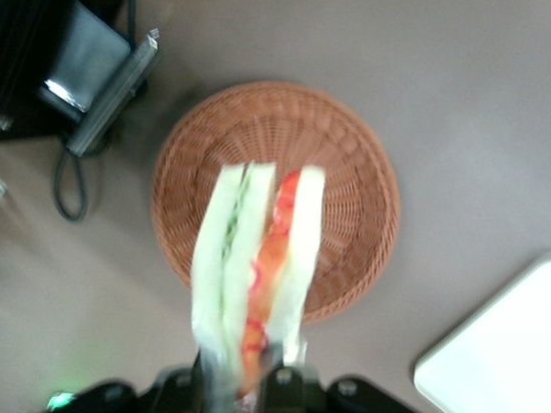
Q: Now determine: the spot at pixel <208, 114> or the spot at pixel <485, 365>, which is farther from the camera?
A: spot at pixel <485, 365>
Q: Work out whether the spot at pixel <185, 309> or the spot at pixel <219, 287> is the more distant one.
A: spot at pixel <185, 309>
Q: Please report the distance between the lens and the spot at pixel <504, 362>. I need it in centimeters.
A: 50.8
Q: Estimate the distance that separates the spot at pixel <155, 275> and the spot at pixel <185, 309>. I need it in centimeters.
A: 6.5
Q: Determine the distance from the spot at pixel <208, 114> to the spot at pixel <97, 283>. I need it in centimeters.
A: 31.5
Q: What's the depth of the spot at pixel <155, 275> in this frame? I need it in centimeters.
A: 55.6
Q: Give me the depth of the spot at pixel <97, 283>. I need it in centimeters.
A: 57.3
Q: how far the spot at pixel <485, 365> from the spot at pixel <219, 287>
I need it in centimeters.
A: 52.4
